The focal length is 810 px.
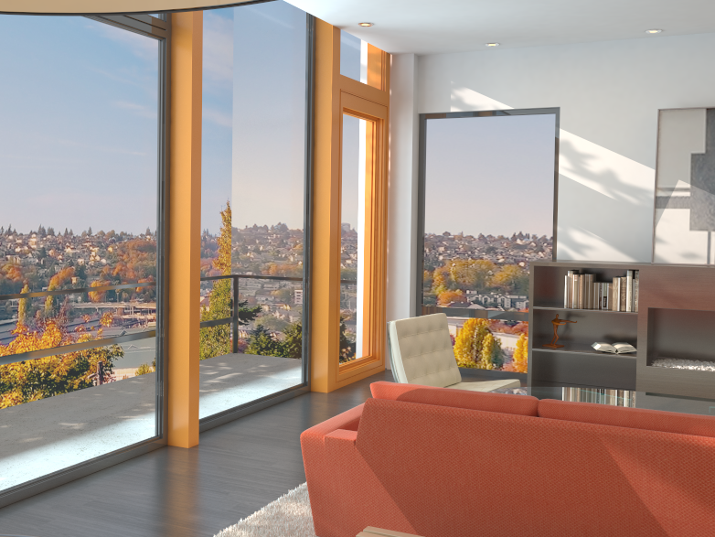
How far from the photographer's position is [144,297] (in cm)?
509

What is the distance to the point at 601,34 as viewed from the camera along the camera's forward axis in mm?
7032

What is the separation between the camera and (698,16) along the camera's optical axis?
6404mm

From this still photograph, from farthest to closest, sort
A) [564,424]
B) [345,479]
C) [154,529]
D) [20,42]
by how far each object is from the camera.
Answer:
[20,42], [154,529], [345,479], [564,424]

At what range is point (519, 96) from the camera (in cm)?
764

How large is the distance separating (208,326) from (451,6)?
3044 mm

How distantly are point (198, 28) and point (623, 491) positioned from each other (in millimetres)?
3847

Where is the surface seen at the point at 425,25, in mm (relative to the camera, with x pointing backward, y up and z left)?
(-6798, 2054, -575)

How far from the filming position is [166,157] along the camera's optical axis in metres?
5.19

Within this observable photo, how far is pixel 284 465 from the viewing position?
4926mm

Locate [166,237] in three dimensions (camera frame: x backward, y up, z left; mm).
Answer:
(-5220, 201, 1229)

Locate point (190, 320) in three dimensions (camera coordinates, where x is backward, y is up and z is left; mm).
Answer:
(-5220, -334, 1073)

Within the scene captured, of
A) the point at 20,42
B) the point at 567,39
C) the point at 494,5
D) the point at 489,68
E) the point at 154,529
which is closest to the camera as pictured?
the point at 154,529

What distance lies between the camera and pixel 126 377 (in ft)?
16.3

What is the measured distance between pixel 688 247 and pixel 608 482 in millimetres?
4536

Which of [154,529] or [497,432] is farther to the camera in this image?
[154,529]

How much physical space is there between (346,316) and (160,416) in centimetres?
262

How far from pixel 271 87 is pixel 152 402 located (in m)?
2.63

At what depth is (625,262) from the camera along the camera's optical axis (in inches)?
280

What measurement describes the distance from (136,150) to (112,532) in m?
2.28

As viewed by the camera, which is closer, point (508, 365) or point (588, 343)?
point (588, 343)

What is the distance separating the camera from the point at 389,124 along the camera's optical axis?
26.7ft

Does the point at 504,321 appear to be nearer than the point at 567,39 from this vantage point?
No
